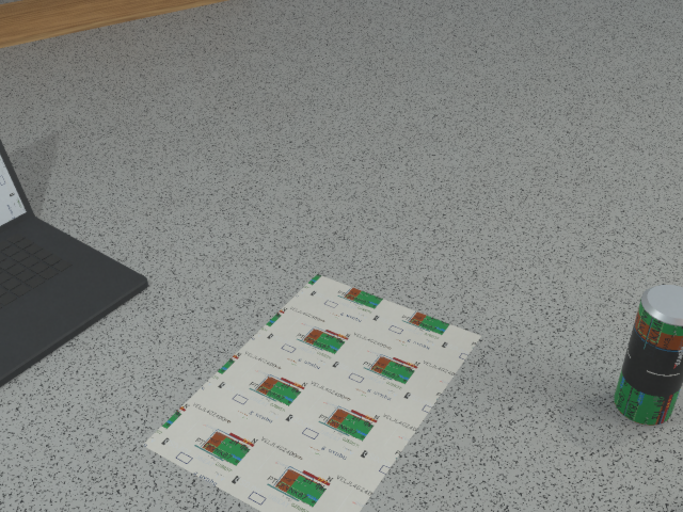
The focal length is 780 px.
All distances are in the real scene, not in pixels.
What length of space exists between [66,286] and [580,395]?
0.57 metres

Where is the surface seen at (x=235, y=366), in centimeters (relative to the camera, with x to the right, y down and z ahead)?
(-11.0, 11.4, 80.5)

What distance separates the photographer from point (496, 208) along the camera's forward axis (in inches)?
40.43

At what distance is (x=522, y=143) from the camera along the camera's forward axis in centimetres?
116.3

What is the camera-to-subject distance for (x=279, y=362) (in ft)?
2.65

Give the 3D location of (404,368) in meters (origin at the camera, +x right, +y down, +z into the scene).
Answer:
(0.065, 0.115, 0.798)

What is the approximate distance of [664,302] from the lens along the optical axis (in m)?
0.67

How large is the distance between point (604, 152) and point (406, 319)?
1.556 ft

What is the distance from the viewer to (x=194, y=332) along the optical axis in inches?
33.39

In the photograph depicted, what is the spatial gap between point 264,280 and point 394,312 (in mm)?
162

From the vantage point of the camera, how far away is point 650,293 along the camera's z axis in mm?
678

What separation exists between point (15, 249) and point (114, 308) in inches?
7.03

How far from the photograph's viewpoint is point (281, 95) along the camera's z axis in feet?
4.30

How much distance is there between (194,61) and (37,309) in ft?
2.32

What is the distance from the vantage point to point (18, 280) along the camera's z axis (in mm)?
908

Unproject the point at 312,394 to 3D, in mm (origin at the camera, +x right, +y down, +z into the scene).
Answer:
(-29, 137, 772)

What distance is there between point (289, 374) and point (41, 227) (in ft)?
1.37

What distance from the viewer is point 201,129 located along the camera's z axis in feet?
4.00
